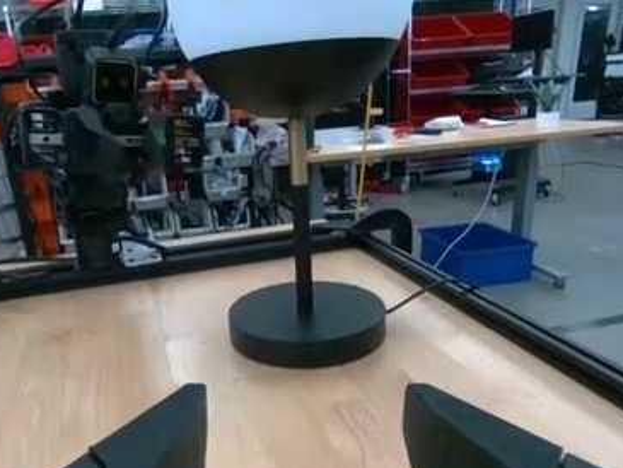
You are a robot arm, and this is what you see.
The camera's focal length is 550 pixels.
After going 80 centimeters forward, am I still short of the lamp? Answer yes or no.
No.
